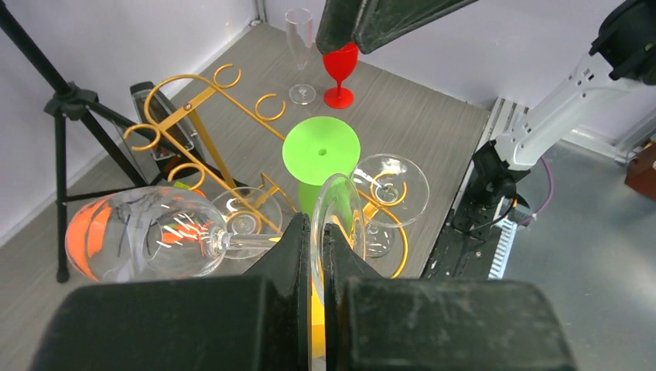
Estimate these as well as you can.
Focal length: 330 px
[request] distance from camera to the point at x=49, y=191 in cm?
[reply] 68.3
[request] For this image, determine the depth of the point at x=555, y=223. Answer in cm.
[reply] 67.2
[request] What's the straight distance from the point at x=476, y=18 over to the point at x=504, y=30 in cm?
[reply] 6.7
